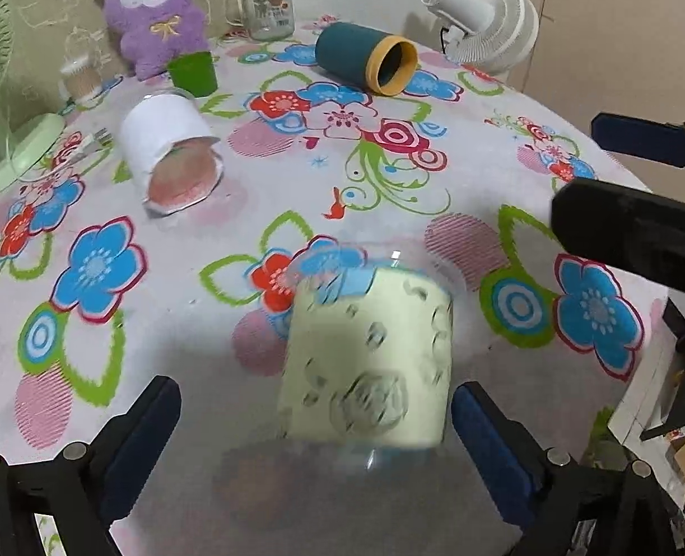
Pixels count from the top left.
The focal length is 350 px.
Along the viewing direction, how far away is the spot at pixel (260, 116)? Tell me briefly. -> About 29.2 cm from the camera.
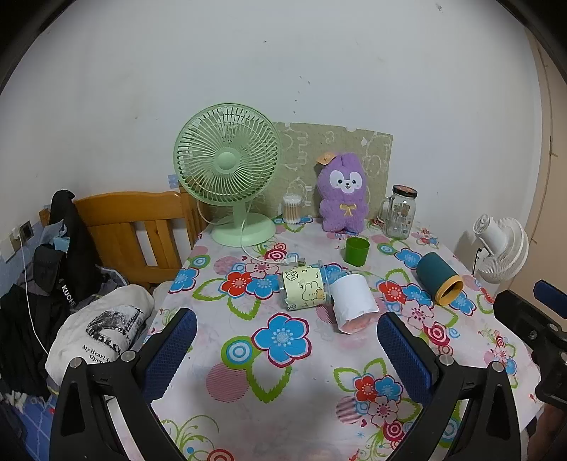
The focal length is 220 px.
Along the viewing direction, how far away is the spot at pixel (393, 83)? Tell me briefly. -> About 45.2 cm from the camera.
